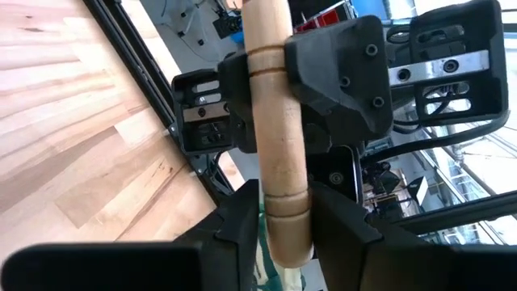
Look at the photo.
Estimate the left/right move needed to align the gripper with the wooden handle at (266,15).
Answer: 0.8 cm to the left
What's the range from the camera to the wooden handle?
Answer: about 8.2 cm
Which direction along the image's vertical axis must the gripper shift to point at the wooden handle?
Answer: up
